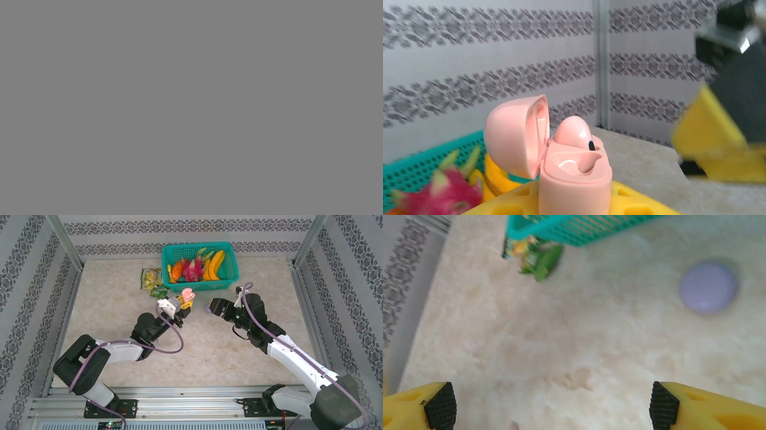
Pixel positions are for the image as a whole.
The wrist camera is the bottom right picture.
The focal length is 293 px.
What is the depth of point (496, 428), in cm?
40.8
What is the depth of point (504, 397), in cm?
42.0
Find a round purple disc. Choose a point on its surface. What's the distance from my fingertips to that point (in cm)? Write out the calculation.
Where the fingertips would meet: pixel (554, 396), depth ≈ 9.3 cm
Round purple disc: pixel (708, 287), depth ≈ 26.5 cm
Ahead = object depth - fingertip depth = 26.5 - 9.3 = 17.2 cm
Right of the fingertips ≈ 14.2 cm
Down from the fingertips ≈ -3.4 cm
Straight-line distance = sqrt(ahead^2 + right^2 + down^2) = sqrt(17.2^2 + 14.2^2 + (-3.4)^2) = 22.6 cm
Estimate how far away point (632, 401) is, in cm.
29.3
